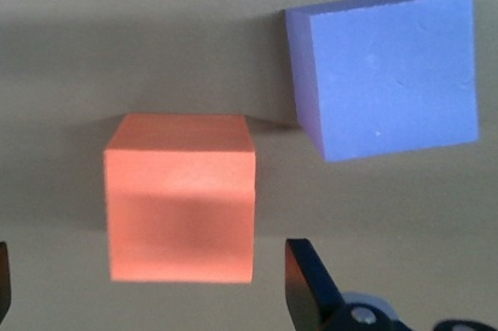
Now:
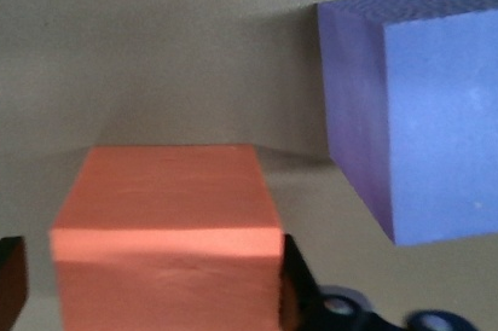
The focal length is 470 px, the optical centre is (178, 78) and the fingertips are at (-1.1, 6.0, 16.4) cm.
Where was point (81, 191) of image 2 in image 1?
[123, 135]
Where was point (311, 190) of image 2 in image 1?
[285, 146]
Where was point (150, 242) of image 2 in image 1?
[170, 159]
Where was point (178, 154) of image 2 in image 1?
[189, 119]
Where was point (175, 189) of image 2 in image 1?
[187, 135]
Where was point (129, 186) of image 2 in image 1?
[155, 133]
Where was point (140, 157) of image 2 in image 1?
[162, 120]
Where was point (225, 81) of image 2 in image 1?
[221, 66]
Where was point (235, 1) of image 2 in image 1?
[226, 8]
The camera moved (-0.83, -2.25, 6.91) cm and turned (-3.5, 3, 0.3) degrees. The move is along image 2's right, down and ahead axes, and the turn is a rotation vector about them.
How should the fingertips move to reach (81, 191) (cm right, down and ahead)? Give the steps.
In image 1: (123, 135)
Lens distortion: small
Corrected for the turn = (123, 135) rotated by (3.5, -3, -0.3) degrees = (98, 107)
Parallax in y = 107 − 191 = -84 px
Pixels from centre = 107 − 78 = 29 px
Depth = (focal length × move down − pixels from centre × move ahead) / parallax = (470 × (-2.25) − 29 × 6.91) / (-84) = (-1057.5 − 200.39) / (-84) = -1257.89 / (-84) = 15.0 cm
Right of the camera = (x − centre x) × depth / focal length = (81 − 178) × 15.0 / 470 = -3.1 cm
Down from the camera = (y − centre y) × depth / focal length = (191 − 78) × 15.0 / 470 = 3.6 cm
From the fingertips = (right, down, depth) − fingertips = (-3.1, 3.6, 15.0) − (-1.1, 6.0, 16.4) = (-2.0, -2.4, -1.4) cm
Between the fingers? no
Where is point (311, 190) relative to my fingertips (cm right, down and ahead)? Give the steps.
In image 1: (285, 146)
Lens distortion: small
Corrected for the turn = (285, 146) rotated by (3.5, -3, -0.3) degrees = (259, 116)
Parallax in y = 116 − 190 = -74 px
Pixels from centre = 116 − 78 = 38 px
Depth = (focal length × move down − pixels from centre × move ahead) / parallax = (470 × (-2.25) − 38 × 6.91) / (-74) = (-1057.5 − 262.58) / (-74) = -1320.08 / (-74) = 17.8 cm
Right of the camera = (x − centre x) × depth / focal length = (311 − 178) × 17.8 / 470 = 5.0 cm
Down from the camera = (y − centre y) × depth / focal length = (190 − 78) × 17.8 / 470 = 4.2 cm
From the fingertips = (right, down, depth) − fingertips = (5.0, 4.2, 17.8) − (-1.1, 6.0, 16.4) = (6.1, -1.8, 1.4) cm
Between the fingers? no
